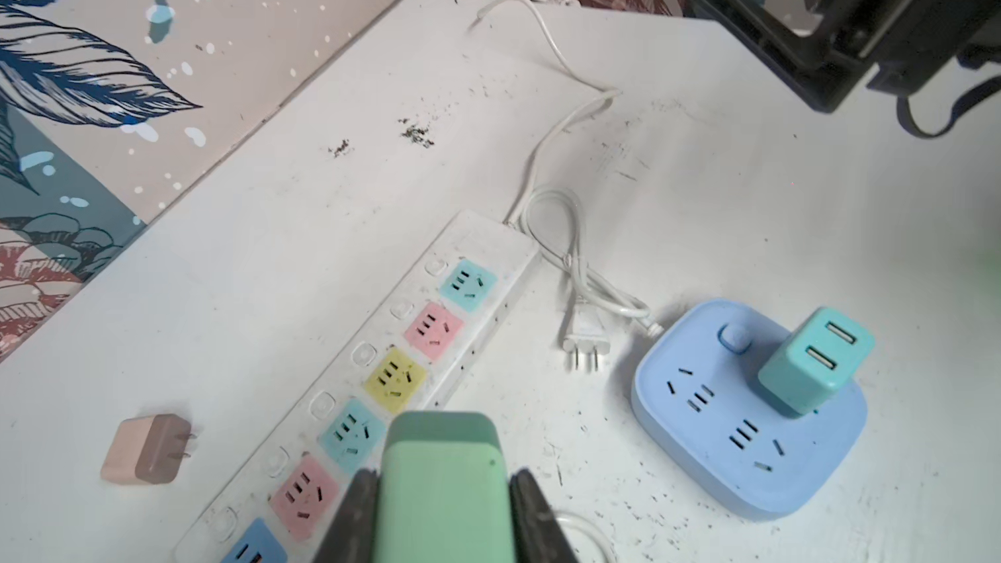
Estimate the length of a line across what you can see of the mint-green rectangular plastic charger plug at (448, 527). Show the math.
Physical size ≈ 2.4 cm
Edge pixels: (376, 527), (513, 527)
Size in pixels = 513 - 376 = 137 px
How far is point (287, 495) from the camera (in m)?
0.276
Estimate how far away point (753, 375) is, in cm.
25.8
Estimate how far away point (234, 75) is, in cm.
58.9
